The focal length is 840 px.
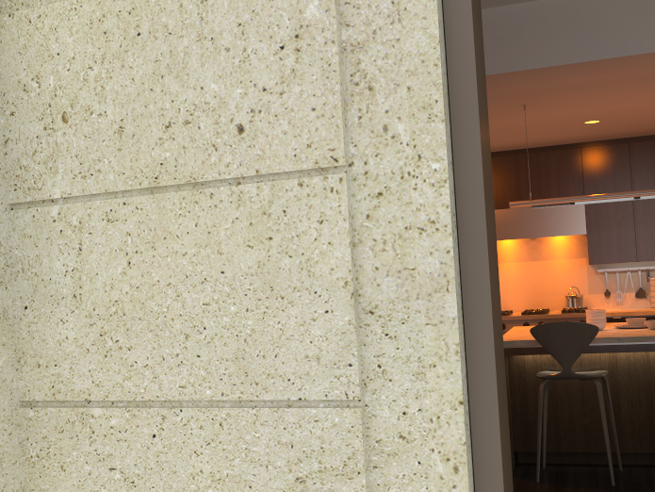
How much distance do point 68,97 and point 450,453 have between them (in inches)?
51.9

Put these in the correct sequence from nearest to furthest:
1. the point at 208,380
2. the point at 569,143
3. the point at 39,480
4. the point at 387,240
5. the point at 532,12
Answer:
the point at 387,240, the point at 208,380, the point at 39,480, the point at 532,12, the point at 569,143

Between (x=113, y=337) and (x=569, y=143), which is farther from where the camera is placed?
(x=569, y=143)

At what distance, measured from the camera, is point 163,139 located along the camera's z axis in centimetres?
208

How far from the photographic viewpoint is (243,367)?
1994 millimetres

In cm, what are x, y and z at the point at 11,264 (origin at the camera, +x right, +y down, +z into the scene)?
(-86, 5, 224)

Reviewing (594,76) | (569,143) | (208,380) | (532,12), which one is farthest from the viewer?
(569,143)

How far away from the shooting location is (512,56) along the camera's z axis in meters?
5.13

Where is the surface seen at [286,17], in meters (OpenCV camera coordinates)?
(-0.10, -0.53, 1.97)

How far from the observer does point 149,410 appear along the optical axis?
2.08m

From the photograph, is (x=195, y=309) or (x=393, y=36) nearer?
(x=393, y=36)

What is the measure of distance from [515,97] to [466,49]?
13.8 feet

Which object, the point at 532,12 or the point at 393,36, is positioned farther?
the point at 532,12

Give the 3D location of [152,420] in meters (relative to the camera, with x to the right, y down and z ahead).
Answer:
(-0.44, 0.44, 2.08)

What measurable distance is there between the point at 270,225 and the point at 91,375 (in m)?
0.64

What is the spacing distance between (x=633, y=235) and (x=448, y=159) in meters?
6.91

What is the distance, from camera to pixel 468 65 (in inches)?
74.6

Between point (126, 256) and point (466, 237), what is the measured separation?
0.85 m

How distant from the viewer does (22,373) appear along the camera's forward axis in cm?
223

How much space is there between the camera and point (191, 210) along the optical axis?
2.05 metres

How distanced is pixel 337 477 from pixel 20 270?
1.02 meters

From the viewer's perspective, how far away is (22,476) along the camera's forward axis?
222cm

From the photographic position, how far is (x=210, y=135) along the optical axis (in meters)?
2.03
